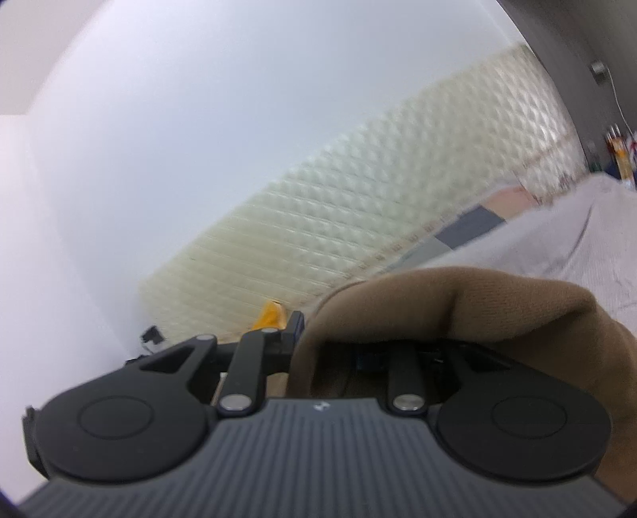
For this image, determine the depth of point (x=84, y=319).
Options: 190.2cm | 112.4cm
112.4cm
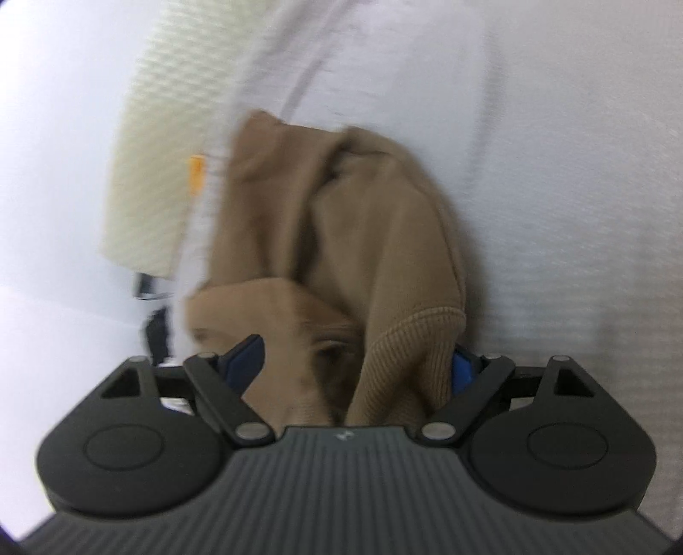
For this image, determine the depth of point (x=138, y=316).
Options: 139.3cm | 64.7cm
139.3cm
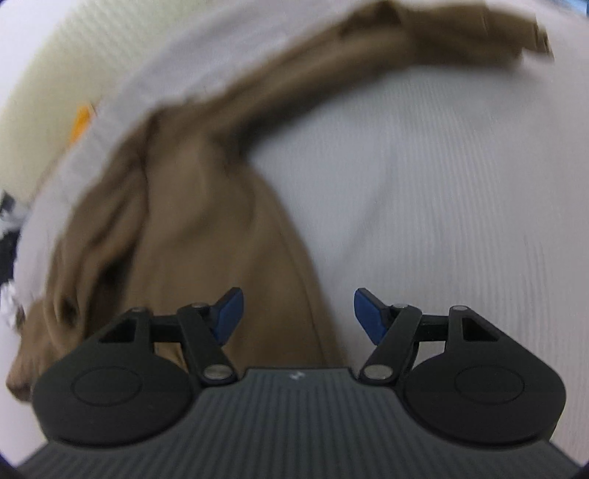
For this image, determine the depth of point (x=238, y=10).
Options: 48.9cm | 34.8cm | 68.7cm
48.9cm
